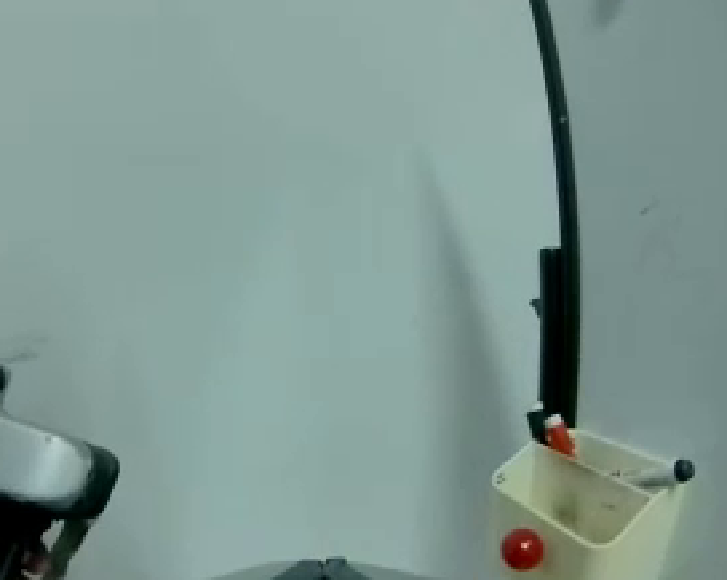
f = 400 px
Q: I'd like to know which is nearer the camera: the spot at pixel column 581, row 89 or the spot at pixel column 175, row 183.
[A] the spot at pixel column 175, row 183
[B] the spot at pixel column 581, row 89
A: [B]
Q: I'd like to know which is nearer the camera: the spot at pixel column 634, row 30 or the spot at pixel column 469, row 458.
[A] the spot at pixel column 469, row 458
[B] the spot at pixel column 634, row 30
A: [B]
Q: I'd like to know which is nearer the camera: the spot at pixel column 180, row 471 or the spot at pixel column 311, row 445.
[A] the spot at pixel column 180, row 471
[B] the spot at pixel column 311, row 445
A: [A]
Q: The spot at pixel column 338, row 97 is how far from the camera?
[A] 1.05 m
[B] 1.49 m
[C] 0.74 m
A: [C]
Q: How far does the spot at pixel column 581, row 89 sit from the spot at pixel column 175, row 183?
[A] 1.11 m
[B] 0.57 m
[C] 2.16 m
[D] 0.29 m
A: [B]
